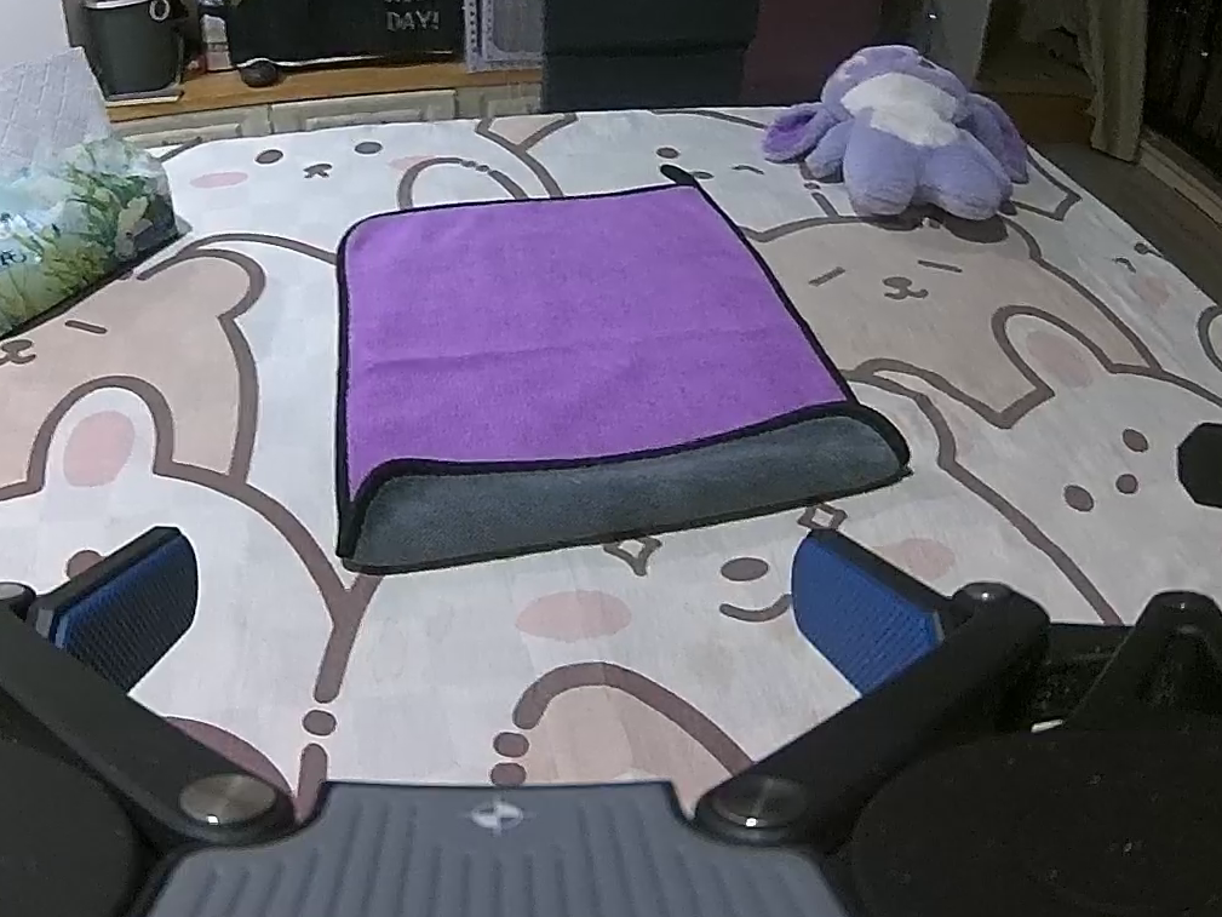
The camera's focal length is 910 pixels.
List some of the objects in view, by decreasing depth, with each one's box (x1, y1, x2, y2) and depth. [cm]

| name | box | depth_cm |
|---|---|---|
| white wooden cabinet | [270, 90, 457, 134] | 234.3 |
| purple plush toy | [763, 45, 1028, 220] | 68.2 |
| purple towel | [339, 185, 848, 504] | 56.6 |

